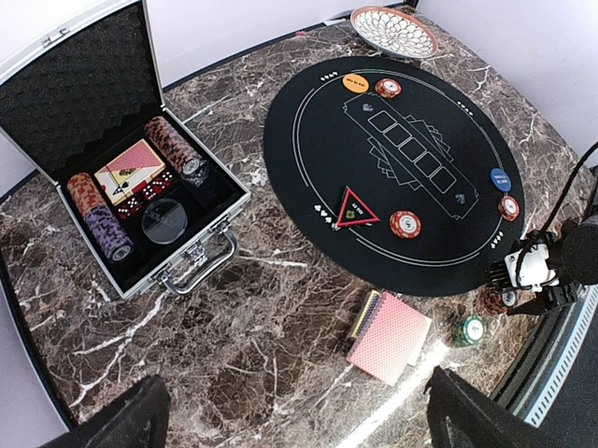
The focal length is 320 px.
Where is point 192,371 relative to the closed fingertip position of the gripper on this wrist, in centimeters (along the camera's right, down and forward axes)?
(-11.7, 11.8, 24.4)

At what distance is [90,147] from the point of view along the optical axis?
0.381 meters

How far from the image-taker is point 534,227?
468 mm

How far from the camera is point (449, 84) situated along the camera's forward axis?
0.590 meters

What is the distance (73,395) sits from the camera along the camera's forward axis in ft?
0.985

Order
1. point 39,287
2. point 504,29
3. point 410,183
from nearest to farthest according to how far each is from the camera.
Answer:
point 39,287 < point 410,183 < point 504,29

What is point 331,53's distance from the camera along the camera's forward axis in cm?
57.9

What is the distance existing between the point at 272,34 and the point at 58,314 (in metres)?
0.640

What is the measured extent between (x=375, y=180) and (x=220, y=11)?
39.3cm

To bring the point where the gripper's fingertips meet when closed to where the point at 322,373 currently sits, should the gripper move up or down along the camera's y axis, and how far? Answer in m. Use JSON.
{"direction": "down", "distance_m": 0.122}

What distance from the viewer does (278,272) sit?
1.299ft

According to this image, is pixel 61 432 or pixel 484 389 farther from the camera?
pixel 484 389

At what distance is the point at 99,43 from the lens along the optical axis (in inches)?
10.41

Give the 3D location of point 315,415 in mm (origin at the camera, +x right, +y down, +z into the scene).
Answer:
(29, 223, 329)

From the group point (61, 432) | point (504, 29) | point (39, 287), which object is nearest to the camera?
point (61, 432)

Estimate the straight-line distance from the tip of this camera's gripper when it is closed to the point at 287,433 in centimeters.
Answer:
29.4

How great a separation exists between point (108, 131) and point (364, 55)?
0.507 metres

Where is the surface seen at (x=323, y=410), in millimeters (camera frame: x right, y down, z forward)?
(39, 218, 333)

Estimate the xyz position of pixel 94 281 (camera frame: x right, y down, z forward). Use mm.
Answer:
(-257, 74, 362)

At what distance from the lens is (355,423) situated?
329 millimetres

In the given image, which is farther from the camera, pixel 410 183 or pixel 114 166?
pixel 410 183

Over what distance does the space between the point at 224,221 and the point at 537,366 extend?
524 mm

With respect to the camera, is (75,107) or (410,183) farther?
(410,183)

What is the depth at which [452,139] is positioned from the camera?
518mm

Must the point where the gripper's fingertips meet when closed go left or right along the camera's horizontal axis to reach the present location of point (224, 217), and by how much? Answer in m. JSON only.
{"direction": "left", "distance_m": 0.083}

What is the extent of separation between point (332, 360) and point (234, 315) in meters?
0.129

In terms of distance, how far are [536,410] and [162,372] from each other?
545mm
